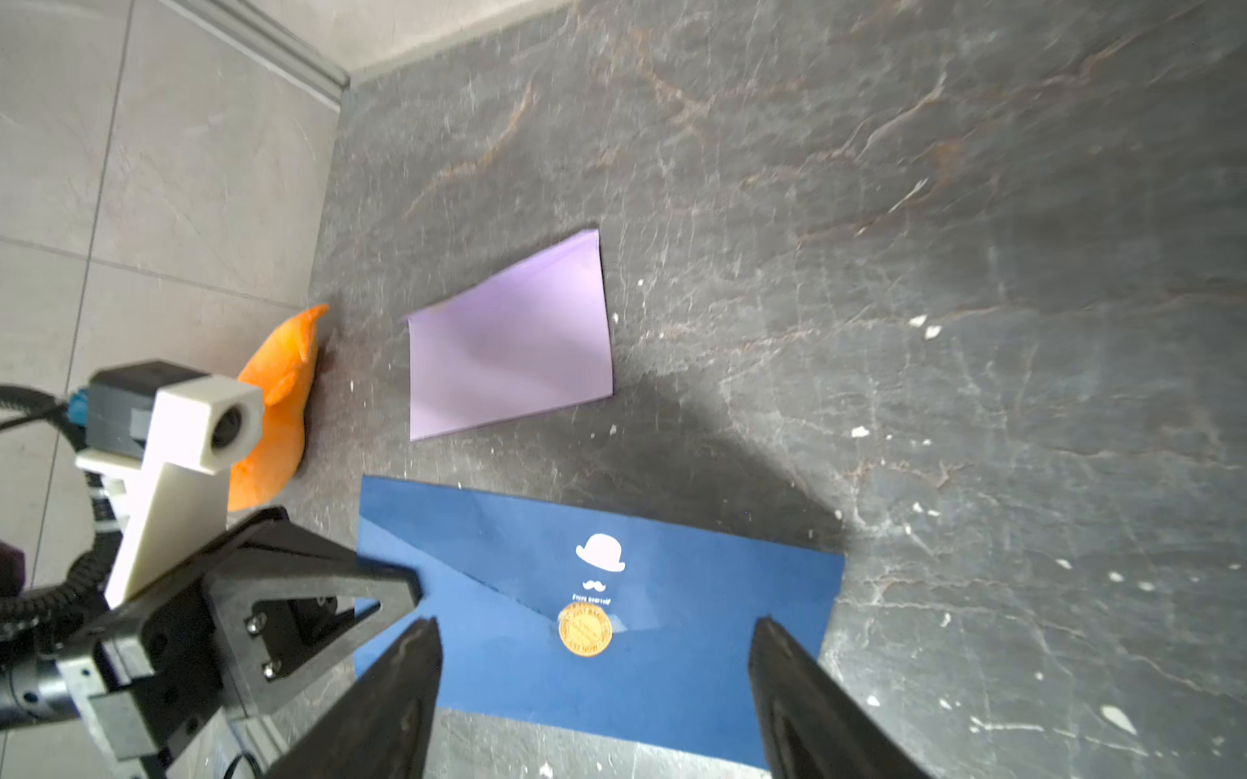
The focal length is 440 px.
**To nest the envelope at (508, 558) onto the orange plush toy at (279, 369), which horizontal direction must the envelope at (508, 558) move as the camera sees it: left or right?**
left

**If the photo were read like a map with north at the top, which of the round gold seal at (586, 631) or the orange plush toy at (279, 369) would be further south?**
the round gold seal

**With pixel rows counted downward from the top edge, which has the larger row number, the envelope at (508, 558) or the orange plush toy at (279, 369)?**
the envelope

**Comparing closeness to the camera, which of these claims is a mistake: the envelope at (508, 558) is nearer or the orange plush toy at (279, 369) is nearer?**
the orange plush toy is nearer

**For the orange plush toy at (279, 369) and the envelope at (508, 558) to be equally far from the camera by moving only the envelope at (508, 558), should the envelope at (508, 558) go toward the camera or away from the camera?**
away from the camera

